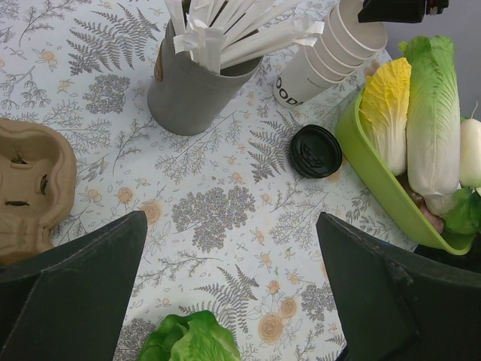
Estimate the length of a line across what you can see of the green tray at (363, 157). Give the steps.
Actual size ≈ 31.3 cm
Edges: (343, 114), (452, 254)
Size in pixels = √((452 − 343)² + (254 − 114)²) = 177 px
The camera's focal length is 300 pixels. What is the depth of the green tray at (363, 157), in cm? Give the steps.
Depth = focal length × actual size ÷ size in pixels = 300 × 31.3 ÷ 177 = 53.1 cm
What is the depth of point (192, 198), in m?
0.42
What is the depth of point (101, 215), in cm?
36.7
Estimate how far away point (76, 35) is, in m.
0.41
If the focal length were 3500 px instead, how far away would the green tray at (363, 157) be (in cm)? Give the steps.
Depth = focal length × actual size ÷ size in pixels = 3500 × 31.3 ÷ 177 = 618.9 cm
